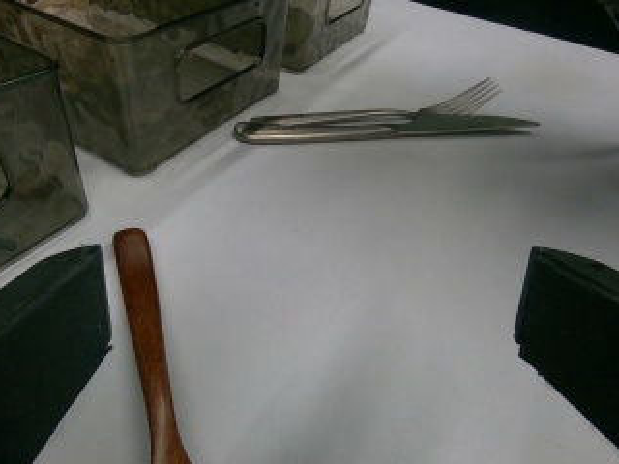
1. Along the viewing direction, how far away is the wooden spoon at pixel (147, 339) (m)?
Estimated at 0.159 metres.
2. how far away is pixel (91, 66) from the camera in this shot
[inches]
It's 7.7 inches away.
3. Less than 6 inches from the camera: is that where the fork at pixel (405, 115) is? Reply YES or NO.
NO
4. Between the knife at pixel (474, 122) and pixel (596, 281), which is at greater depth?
I think the knife at pixel (474, 122).
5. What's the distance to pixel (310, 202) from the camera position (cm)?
Its depth is about 24.1 centimetres.
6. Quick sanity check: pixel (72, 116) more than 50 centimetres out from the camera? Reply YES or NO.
NO
